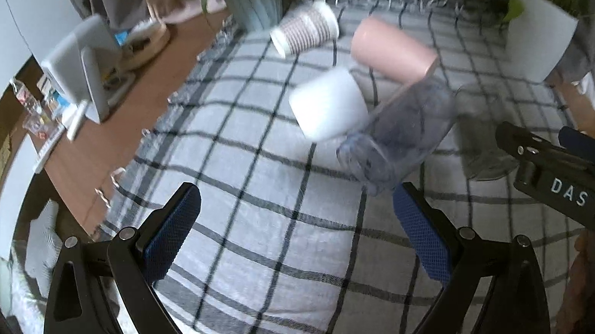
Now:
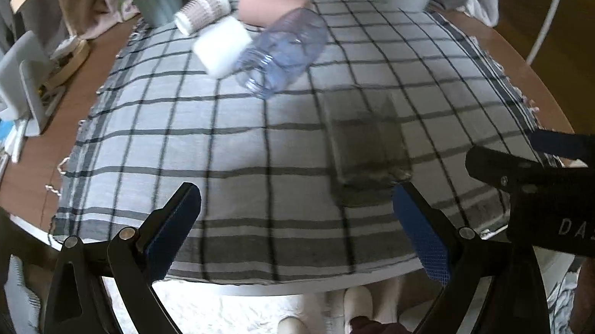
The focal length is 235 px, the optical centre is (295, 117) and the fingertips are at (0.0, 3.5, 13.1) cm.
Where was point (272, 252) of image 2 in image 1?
out of view
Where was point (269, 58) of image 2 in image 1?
[382, 151]
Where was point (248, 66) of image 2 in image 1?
[354, 158]
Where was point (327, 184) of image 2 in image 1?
[400, 313]
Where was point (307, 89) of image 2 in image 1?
[418, 188]
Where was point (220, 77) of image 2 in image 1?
[316, 142]
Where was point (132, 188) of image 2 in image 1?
[190, 246]
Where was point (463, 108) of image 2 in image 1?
[552, 238]
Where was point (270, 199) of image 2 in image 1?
[337, 315]
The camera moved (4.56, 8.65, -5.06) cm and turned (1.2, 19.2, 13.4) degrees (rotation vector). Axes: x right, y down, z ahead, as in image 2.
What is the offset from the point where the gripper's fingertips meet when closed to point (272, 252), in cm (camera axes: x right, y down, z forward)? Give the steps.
Same point in image 1: out of view, so can't triangulate
Depth by eye ≈ 16.7 cm
Right of the camera ≈ -1.9 cm
Down from the camera ≈ 10.9 cm
From the fingertips = (right, down, depth) - fingertips = (-1.9, 10.9, 16.7) - (0.0, 3.5, 13.1) = (-1.9, 7.4, 3.6) cm
If I closed now, would that point be between the fingertips? no
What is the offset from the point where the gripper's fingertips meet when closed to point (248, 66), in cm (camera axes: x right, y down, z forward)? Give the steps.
Same point in image 1: (354, 158)
Lens distortion: small
Without the rotation = (354, 158) rotated by (-1.2, -19.2, -13.4) degrees = (283, 156)
Disparity in y = 156 - 66 = 90 px
Pixels from centre = 156 - 117 = 39 px
Depth = (focal length * move down - pixels from centre * move ahead) / disparity = (235 * 8.65 - 39 * (-5.06)) / 90 = (2032.75 - (-197.34)) / 90 = 2230.09 / 90 = 24.8 cm
Right of the camera ≈ -5.2 cm
Down from the camera ≈ -5.6 cm
From the fingertips = (right, down, depth) - fingertips = (-5.2, -5.6, 24.8) - (0.0, 3.5, 13.1) = (-5.2, -9.1, 11.7) cm
If I closed now, would that point be between the fingertips? no
